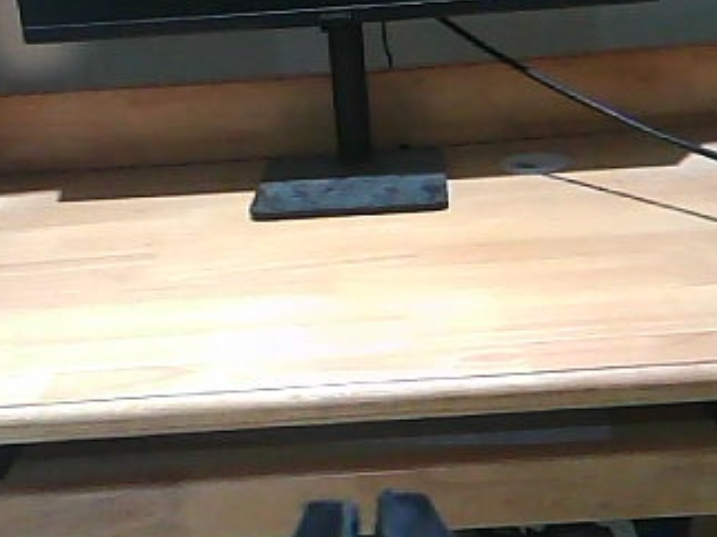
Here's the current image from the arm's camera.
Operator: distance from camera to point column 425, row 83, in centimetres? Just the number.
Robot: 109.8
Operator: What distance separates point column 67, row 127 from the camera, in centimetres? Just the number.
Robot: 110.6
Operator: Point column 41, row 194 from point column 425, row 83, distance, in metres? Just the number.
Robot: 0.388
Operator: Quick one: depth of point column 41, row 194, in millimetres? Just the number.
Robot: 1051
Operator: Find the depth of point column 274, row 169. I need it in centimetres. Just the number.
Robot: 105.5
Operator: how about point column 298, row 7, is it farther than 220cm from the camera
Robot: no
